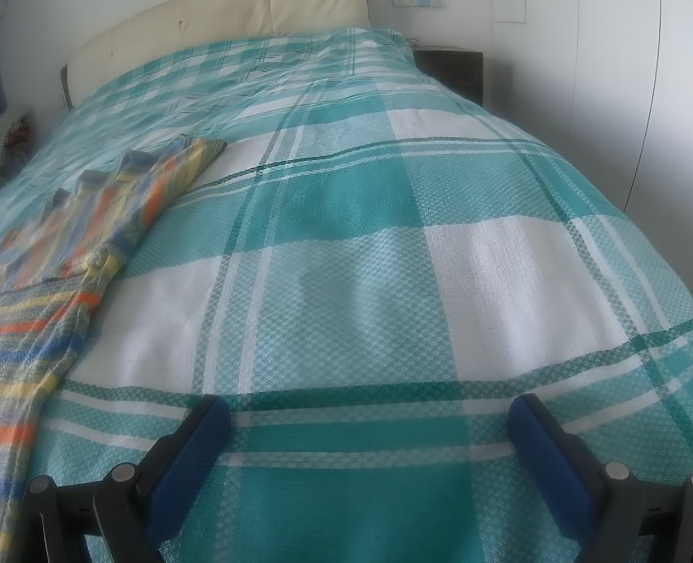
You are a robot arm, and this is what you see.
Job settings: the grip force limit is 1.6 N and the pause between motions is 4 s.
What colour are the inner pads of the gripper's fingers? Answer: The inner pads of the gripper's fingers are dark blue.
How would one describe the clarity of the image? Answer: Slightly soft and hazy.
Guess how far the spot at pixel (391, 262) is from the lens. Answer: 0.148 meters
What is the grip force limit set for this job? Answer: 1.6 N.
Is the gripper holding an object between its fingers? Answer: No, there is nothing held between the gripper's fingers.
